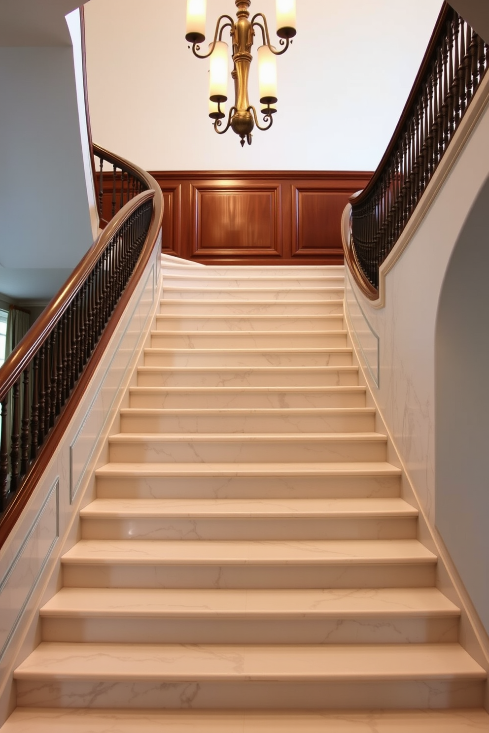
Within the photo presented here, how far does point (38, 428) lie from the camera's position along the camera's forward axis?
2459mm

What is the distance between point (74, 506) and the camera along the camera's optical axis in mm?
2740

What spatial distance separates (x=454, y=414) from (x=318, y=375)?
61.4 inches

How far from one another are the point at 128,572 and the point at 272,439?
1.12 metres

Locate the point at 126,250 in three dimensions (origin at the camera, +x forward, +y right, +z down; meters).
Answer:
(4.08, -0.84, -0.83)

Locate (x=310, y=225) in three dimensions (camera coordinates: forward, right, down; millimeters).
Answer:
(7129, 828, -1764)

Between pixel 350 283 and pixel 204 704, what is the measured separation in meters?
3.33

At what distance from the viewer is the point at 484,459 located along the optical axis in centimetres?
245

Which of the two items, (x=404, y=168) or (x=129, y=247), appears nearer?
(x=404, y=168)

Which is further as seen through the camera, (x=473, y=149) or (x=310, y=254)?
(x=310, y=254)

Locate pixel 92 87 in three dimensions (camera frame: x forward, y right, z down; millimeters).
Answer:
(7168, -1904, -3508)

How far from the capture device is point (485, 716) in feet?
6.76

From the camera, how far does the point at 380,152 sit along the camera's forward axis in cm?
707

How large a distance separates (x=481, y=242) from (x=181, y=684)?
2.07 m

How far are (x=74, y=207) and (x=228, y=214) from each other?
9.90 ft

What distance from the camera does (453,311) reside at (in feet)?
8.29

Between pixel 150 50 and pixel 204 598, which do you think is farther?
pixel 150 50

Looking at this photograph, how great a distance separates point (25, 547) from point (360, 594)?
140 cm

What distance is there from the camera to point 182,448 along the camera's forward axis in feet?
10.8

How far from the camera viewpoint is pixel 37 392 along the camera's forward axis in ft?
8.04

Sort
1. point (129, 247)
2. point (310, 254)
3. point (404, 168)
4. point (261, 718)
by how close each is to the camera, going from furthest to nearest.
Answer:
point (310, 254)
point (129, 247)
point (404, 168)
point (261, 718)

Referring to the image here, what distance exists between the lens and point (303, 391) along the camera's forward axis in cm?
378

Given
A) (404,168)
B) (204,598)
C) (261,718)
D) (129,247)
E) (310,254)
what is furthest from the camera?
(310,254)
